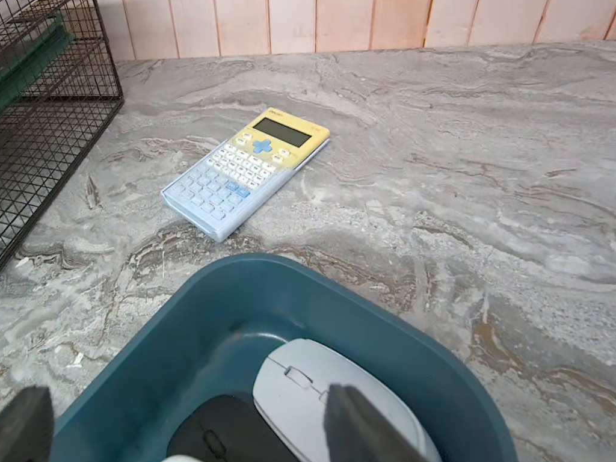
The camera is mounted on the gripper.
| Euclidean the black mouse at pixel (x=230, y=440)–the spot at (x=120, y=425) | 2.4 inches |
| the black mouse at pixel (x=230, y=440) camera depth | 9.0 inches |
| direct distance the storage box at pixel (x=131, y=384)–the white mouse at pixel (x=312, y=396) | 3.9 inches |
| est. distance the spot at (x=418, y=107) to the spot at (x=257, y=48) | 9.6 inches |
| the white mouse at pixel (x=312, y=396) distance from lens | 9.6 inches |
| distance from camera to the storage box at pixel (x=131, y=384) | 8.5 inches |
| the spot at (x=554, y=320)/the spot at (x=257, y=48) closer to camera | The spot at (x=554, y=320) |
